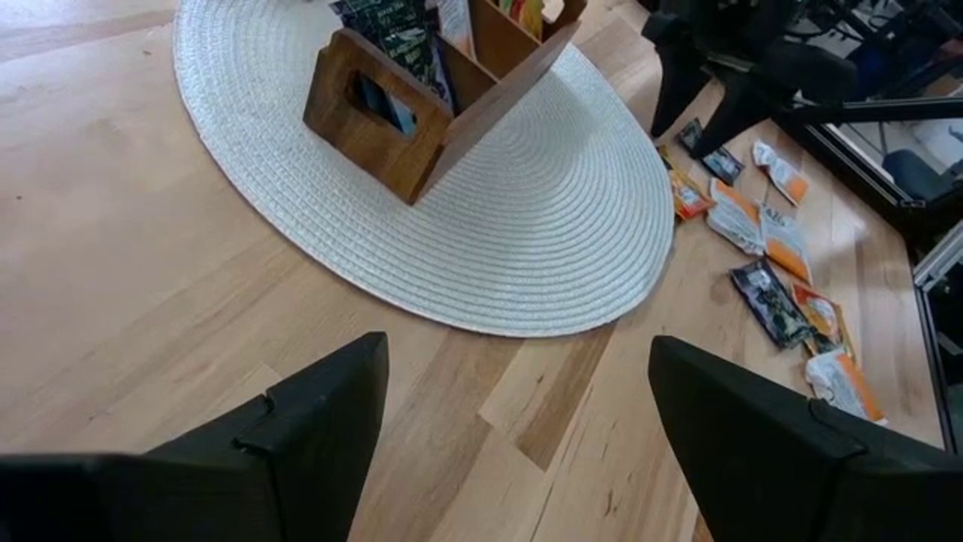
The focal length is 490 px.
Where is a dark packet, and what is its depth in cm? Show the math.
Position in the image: (780, 316)
Edges: (746, 267), (798, 343)
Size in the image = √((798 - 746)² + (343 - 267)²) = 92 px
Real size ≈ 7.3 cm
Depth = focal length × real size / size in the image = 490 × 7.3 / 92 = 38.9 cm
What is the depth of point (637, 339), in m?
0.314
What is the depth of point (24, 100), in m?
0.215
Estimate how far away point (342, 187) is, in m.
0.268
